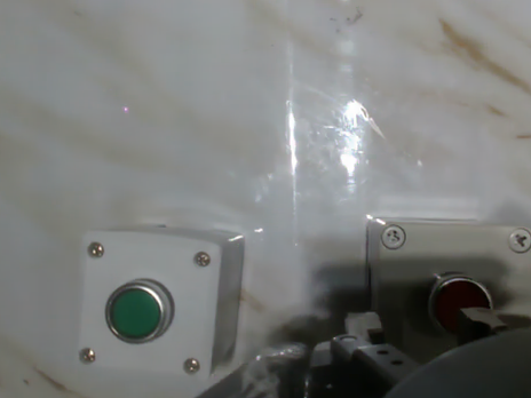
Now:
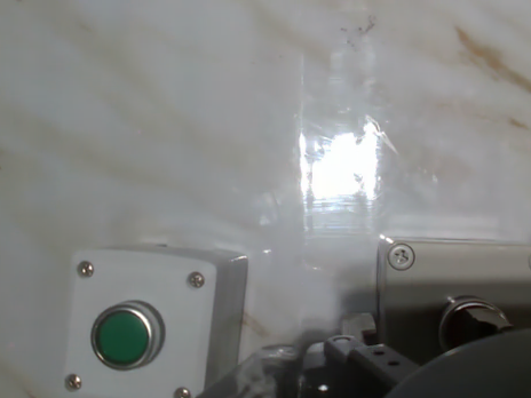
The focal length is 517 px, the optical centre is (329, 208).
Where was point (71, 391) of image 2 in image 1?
[85, 364]
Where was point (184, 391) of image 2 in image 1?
[193, 362]
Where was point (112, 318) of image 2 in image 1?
[125, 295]
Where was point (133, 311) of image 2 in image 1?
[144, 289]
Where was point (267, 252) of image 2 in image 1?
[258, 231]
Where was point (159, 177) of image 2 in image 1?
[157, 161]
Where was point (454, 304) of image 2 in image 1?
[441, 280]
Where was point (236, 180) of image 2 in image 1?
[231, 163]
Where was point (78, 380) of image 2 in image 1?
[92, 353]
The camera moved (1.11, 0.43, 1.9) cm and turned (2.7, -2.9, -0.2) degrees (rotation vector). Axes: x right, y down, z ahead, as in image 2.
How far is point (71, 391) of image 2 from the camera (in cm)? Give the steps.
Match in image 1: (85, 364)
Lens distortion: small
Corrected for the turn = (85, 364) rotated by (-2.7, 2.9, 0.2) degrees = (112, 386)
Parallax in x = 112 − 71 = 41 px
Pixels from centre = 112 − 329 = -217 px
Depth = (focal length × move right − pixels from centre × move ahead) ÷ parallax = (517 × 1.11 − (-217) × 1.9) ÷ 41 = (573.87 − (-412.3)) ÷ 41 = 986.17 ÷ 41 = 24.1 cm
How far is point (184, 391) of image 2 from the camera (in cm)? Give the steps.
Match in image 1: (193, 362)
Lens distortion: small
Corrected for the turn = (193, 362) rotated by (-2.7, 2.9, 0.2) degrees = (218, 386)
Parallax in x = 218 − 184 = 34 px
Pixels from centre = 218 − 329 = -111 px
Depth = (focal length × move right − pixels from centre × move ahead) ÷ parallax = (517 × 1.11 − (-111) × 1.9) ÷ 34 = (573.87 − (-210.9)) ÷ 34 = 784.77 ÷ 34 = 23.1 cm
